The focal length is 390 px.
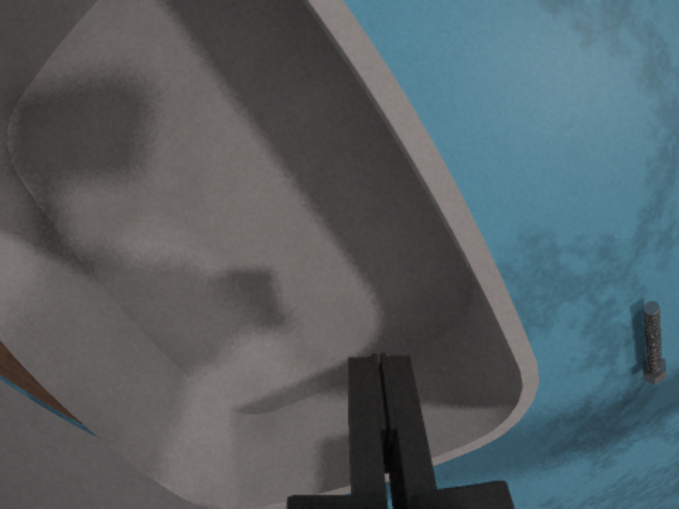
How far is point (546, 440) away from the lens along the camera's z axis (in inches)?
8.23

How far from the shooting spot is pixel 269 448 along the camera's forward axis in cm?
16.6

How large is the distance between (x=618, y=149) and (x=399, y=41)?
0.100 meters

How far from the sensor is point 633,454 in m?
0.230

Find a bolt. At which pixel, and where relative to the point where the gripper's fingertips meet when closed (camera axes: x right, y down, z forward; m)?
[654,345], offset (0.164, 0.018, 0.064)

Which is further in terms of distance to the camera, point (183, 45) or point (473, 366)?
point (473, 366)

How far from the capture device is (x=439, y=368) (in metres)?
0.151

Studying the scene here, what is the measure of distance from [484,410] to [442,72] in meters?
0.117

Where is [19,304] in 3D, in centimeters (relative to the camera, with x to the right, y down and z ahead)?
(-12.4, 1.9, 11.2)

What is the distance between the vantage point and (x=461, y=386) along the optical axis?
0.135 m

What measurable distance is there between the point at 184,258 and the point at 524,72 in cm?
15.0

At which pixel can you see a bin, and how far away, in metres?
(210,233), 0.145 metres

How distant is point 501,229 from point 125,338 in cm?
17.1

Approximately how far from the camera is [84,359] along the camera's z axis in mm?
130

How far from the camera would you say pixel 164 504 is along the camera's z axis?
1.483 meters

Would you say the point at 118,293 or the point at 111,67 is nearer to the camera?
the point at 111,67

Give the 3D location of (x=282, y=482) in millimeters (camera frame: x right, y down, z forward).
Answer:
(-24, 97, 143)

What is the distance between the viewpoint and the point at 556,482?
23.8 cm

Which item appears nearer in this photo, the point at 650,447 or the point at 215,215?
the point at 215,215
